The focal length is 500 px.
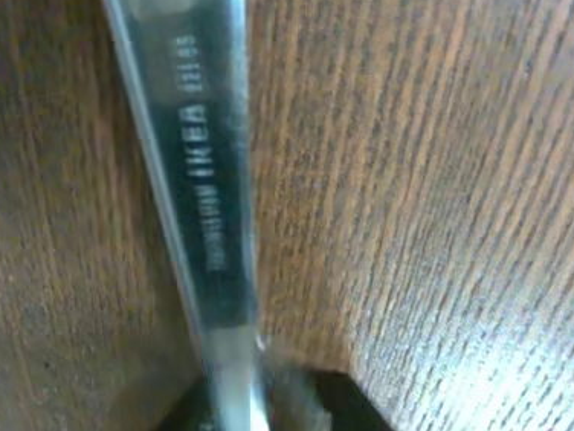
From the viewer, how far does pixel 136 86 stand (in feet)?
0.208

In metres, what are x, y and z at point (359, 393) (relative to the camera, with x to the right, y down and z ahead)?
(0.012, 0.030, 0.083)

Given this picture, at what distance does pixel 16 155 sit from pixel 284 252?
0.138 feet

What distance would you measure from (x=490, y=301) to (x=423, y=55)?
44mm

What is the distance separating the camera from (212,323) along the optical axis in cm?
8.6

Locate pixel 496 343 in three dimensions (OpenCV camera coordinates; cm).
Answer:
(3.8, 2.3, 9.0)

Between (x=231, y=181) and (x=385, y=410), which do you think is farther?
(x=385, y=410)

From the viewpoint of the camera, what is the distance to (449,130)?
0.069 metres

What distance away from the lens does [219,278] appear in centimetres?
8.0

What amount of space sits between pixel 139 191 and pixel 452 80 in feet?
0.152

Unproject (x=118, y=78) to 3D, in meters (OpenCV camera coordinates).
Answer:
(-0.022, -0.018, 0.063)

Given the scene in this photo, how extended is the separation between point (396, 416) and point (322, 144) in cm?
6.2

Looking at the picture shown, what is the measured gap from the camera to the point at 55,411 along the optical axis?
0.324 feet

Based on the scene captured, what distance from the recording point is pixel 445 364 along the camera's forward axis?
93 millimetres

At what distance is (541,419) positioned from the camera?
0.333 feet

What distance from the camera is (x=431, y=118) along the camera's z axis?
6.8 centimetres

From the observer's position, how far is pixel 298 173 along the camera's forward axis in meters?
0.072

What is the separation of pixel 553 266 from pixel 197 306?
0.059 m

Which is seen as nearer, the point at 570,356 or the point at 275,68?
the point at 275,68

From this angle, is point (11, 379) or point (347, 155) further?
point (11, 379)

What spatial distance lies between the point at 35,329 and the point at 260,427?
47 mm
